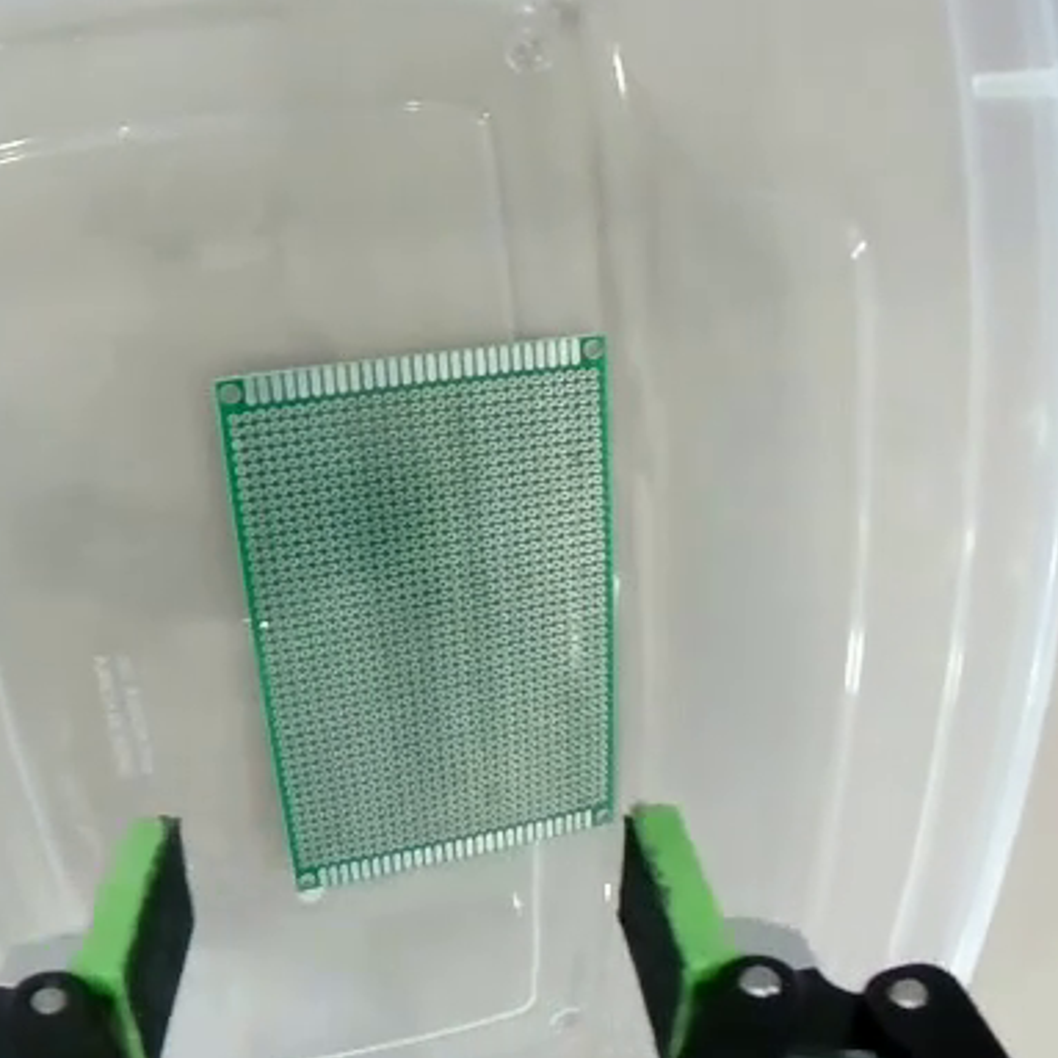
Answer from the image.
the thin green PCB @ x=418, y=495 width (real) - 0.078 m
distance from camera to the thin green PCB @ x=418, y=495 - 0.199 m
